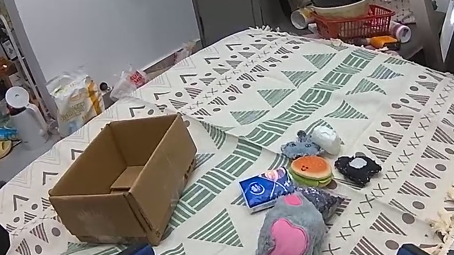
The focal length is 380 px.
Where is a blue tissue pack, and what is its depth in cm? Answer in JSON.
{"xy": [261, 189], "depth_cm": 52.0}
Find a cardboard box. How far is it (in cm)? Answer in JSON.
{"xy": [133, 153], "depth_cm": 64.1}
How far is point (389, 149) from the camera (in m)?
0.586
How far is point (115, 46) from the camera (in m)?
1.659
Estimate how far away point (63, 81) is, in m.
1.411
